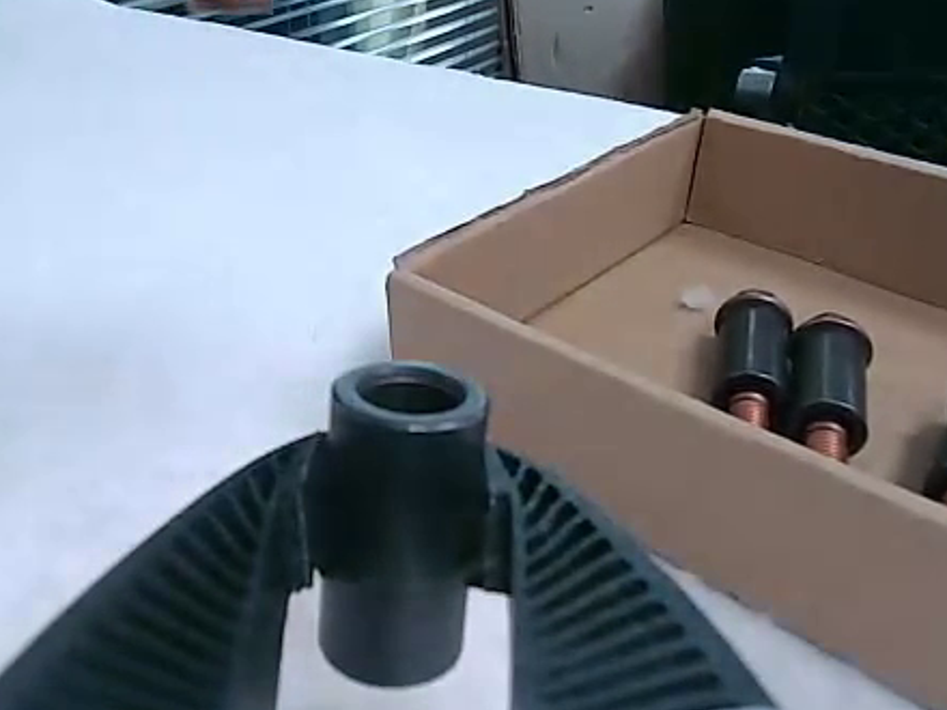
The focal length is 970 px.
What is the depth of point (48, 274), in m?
0.359
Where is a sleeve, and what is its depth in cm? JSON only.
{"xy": [405, 504], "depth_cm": 11.4}
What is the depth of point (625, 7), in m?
1.667
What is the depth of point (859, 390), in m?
0.249
